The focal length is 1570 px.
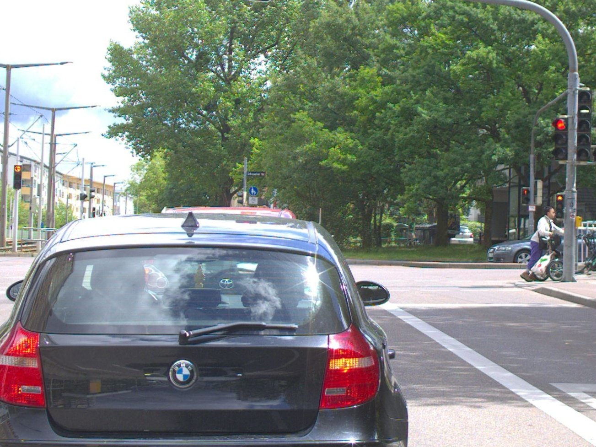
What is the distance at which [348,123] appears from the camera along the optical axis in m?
70.9

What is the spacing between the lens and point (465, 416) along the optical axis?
437 inches

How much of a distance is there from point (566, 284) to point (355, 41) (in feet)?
138

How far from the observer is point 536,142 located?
56.7 m

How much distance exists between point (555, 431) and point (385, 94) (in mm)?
56008

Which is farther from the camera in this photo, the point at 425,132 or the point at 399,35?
the point at 399,35

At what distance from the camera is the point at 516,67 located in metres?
57.3

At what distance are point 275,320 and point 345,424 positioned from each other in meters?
0.71

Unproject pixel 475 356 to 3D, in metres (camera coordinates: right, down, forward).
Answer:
(1.78, 1.32, 15.76)

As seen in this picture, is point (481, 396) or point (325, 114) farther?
point (325, 114)

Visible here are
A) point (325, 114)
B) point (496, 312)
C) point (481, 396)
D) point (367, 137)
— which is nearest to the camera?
point (481, 396)

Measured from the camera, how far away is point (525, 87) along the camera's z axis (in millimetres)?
57129

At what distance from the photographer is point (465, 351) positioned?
16.3 meters

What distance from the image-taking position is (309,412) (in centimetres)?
547

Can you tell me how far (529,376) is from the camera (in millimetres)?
13987

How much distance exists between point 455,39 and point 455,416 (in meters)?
51.2

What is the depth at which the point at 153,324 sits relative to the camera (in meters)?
6.11

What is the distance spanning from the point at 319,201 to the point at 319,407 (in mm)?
67466

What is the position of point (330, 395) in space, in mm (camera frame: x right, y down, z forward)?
(109, 579, 5312)

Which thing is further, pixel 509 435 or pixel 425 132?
pixel 425 132

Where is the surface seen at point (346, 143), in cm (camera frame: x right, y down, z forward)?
(203, -329, 6502)

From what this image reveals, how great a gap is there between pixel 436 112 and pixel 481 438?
4648cm

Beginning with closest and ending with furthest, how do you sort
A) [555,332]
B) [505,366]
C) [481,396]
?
[481,396], [505,366], [555,332]
